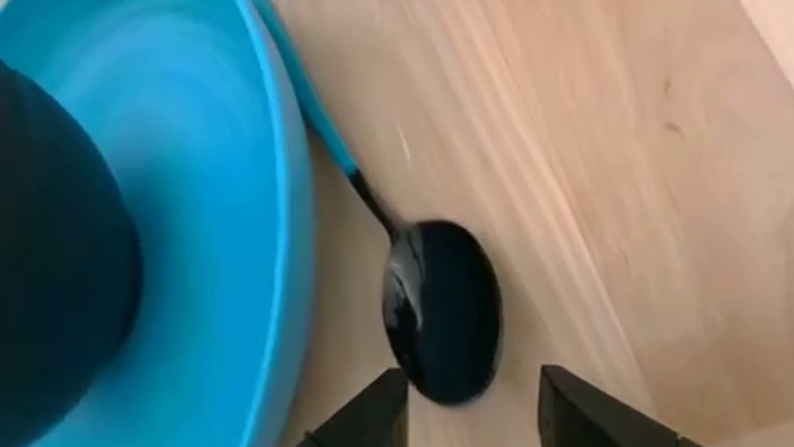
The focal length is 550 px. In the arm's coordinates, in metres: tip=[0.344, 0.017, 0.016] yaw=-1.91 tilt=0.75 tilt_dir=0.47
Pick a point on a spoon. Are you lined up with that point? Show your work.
Spoon: pixel (441, 285)
Going straight down, the gripper lands at: (522, 385)
Gap right in the picture ≈ -0.011 m
Gap up in the picture ≈ 0.022 m
Picture right, in the arm's axes = (cos(yaw), sin(yaw)) = (cos(-1.91), sin(-1.91)) = (-0.333, -0.943)
Picture up, in the arm's axes = (-sin(yaw), cos(yaw)) = (0.943, -0.333)
Move = gap right × picture right + gap up × picture up = -0.011 × (-0.333, -0.943) + 0.022 × (0.943, -0.333) = (0.024, 0.003) m
Target = tip + move = (0.344, 0.017) + (0.024, 0.003) = (0.368, 0.020) m
Length of the move = √(0.024² + 0.003²) = 0.024 m
Lined up (within 0.02 m)? 0.024 ≥ 0.02, so no
